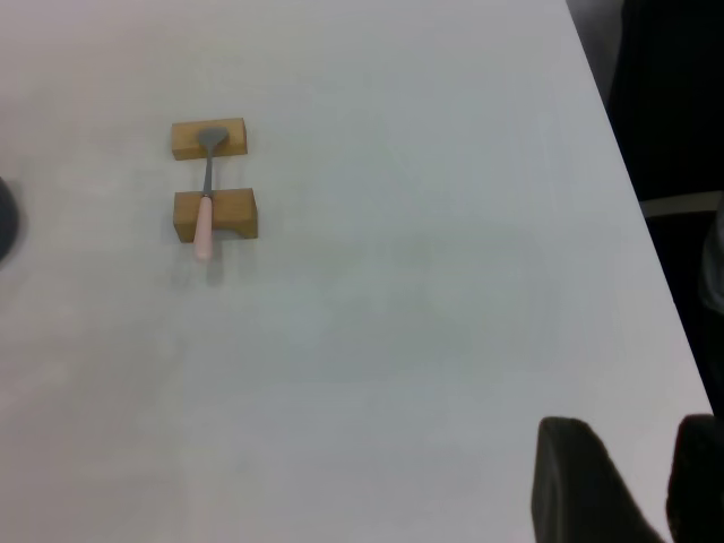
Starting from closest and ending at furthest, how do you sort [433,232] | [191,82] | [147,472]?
[147,472]
[433,232]
[191,82]

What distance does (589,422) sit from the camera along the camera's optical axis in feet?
1.596

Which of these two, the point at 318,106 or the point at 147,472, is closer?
the point at 147,472

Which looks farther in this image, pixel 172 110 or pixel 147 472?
pixel 172 110

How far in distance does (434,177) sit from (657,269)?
0.194 m

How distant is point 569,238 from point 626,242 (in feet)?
0.148

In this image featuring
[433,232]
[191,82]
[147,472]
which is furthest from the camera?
[191,82]

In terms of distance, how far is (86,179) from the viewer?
0.579 m

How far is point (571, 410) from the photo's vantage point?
0.490 m

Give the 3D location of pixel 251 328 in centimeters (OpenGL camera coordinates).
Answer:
(-7.8, -3.8, -51.5)

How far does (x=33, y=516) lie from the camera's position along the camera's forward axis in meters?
0.443

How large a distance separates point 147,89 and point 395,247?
0.907 feet

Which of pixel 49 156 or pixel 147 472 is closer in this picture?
pixel 147 472

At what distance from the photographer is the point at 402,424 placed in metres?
0.481

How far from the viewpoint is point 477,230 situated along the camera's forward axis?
1.853 ft

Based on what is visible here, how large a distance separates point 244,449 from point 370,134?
29.8cm

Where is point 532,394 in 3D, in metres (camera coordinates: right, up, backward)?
(0.126, -0.084, -0.495)

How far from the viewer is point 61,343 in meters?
0.504

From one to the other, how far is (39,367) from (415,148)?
13.72 inches

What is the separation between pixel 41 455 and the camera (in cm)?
46.3

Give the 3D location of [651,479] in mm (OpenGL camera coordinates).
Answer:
(198, -136, -468)

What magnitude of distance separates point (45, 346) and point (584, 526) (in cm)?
48.6

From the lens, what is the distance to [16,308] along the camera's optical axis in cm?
51.7
